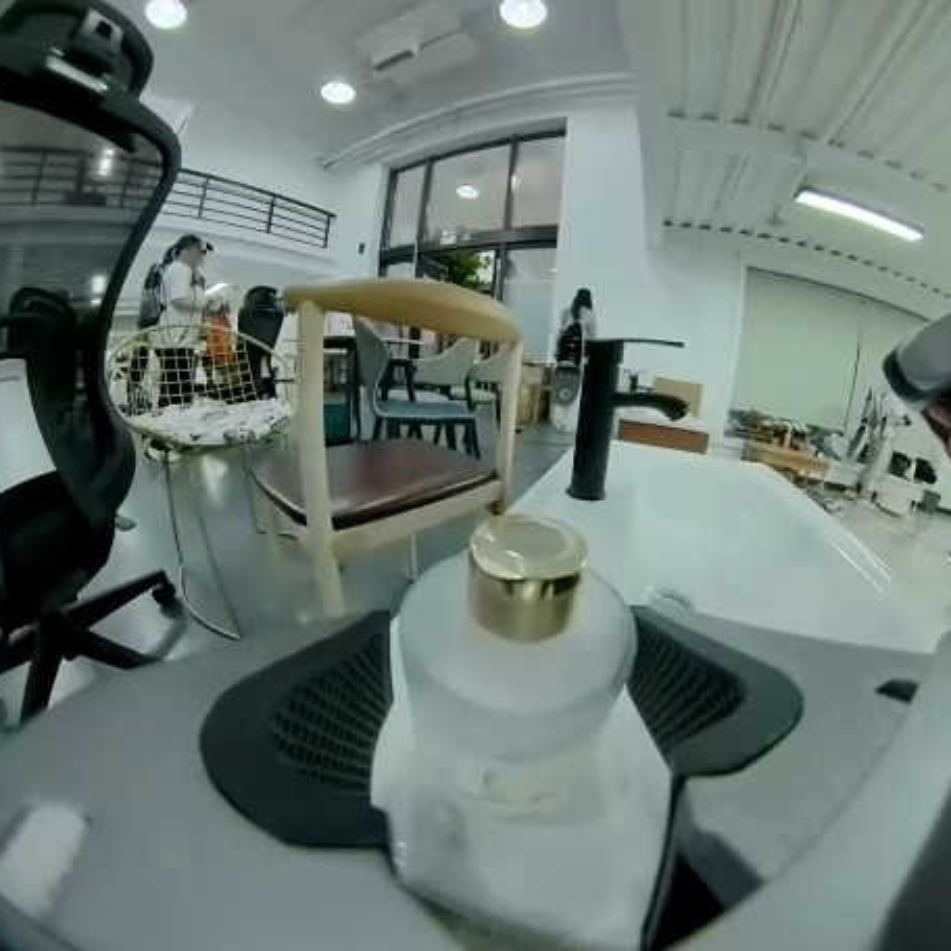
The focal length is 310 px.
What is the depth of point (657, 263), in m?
3.319
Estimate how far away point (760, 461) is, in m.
3.047
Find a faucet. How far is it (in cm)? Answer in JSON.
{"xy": [599, 399], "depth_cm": 32.7}
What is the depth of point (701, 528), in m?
0.323
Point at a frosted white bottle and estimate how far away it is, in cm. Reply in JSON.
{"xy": [516, 643], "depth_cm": 6.2}
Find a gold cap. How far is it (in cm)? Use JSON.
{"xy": [526, 562], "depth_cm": 6.3}
